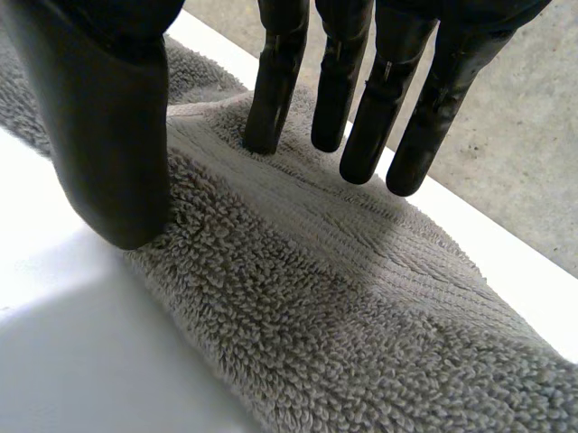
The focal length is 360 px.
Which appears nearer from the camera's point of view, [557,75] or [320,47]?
[557,75]

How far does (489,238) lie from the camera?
50.3cm

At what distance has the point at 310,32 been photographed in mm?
653

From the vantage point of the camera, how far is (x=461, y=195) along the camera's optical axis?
0.586m

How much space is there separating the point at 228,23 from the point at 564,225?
2.308 ft

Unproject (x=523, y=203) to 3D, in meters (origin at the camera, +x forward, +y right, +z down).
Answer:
(0.549, 0.370, -0.016)

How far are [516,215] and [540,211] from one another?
3.2cm

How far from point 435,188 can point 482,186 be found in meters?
0.078

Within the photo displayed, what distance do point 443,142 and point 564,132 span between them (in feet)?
0.529

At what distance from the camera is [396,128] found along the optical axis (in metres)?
0.612

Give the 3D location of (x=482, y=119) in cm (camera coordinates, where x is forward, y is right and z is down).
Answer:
(55.2, 30.8, -14.7)

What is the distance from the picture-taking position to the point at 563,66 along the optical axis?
494 mm

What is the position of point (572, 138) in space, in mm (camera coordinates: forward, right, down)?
(505, 411, -108)

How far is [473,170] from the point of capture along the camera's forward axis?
0.572 metres

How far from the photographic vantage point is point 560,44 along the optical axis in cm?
49.1

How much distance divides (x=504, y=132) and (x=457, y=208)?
0.140 meters

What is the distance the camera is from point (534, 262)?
509mm

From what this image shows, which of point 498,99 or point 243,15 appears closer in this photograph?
point 498,99

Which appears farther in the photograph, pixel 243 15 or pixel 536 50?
pixel 243 15

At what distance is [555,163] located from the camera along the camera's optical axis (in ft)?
1.705

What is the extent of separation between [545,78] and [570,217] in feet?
0.679
